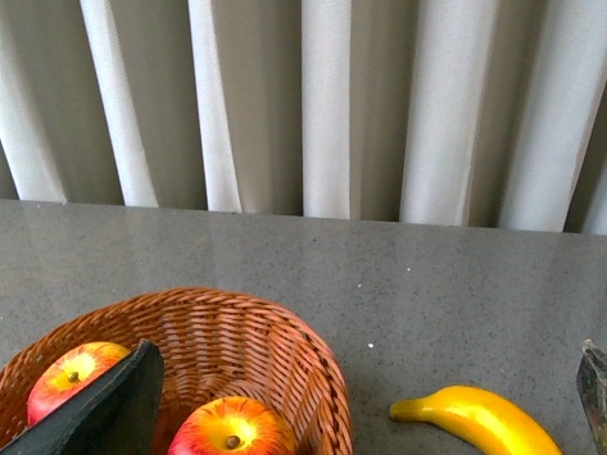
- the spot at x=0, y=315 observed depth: 0.509m
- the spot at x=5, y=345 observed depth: 0.470m
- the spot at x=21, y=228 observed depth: 0.671m
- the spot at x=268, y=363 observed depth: 0.391m
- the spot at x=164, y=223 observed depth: 0.684m
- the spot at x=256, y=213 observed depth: 0.704m
